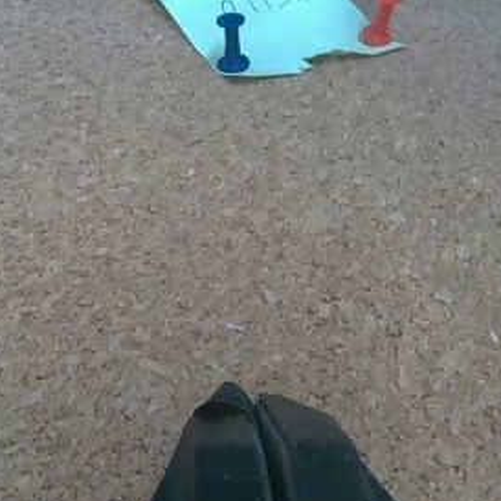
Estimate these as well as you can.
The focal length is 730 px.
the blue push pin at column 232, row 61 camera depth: 17.3 centimeters
